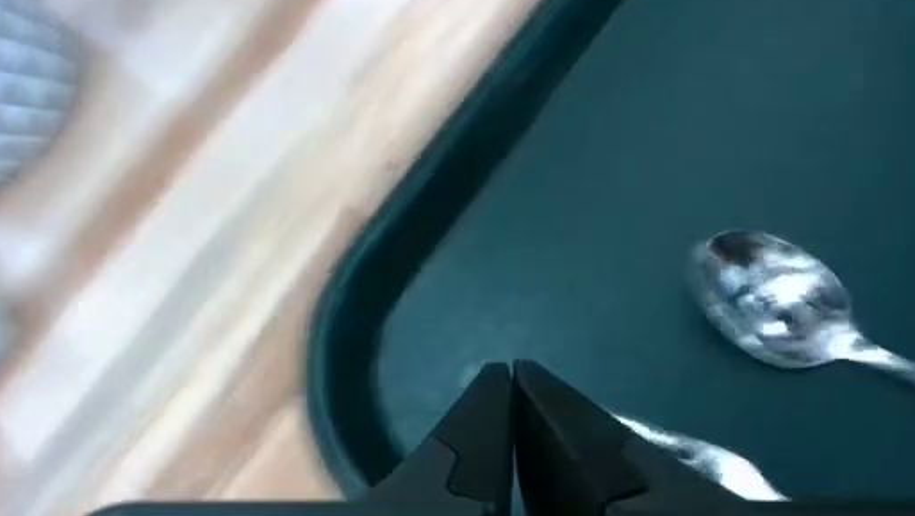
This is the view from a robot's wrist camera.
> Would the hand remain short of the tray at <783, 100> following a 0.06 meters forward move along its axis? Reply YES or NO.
YES
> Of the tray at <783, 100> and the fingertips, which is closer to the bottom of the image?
the fingertips
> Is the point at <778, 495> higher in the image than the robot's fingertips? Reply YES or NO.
NO
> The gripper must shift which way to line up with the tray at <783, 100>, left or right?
right
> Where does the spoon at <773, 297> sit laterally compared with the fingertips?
right 90 millimeters
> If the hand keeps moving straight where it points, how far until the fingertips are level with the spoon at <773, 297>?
around 73 millimeters
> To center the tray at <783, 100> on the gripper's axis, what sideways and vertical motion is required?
right 113 millimeters / up 47 millimeters
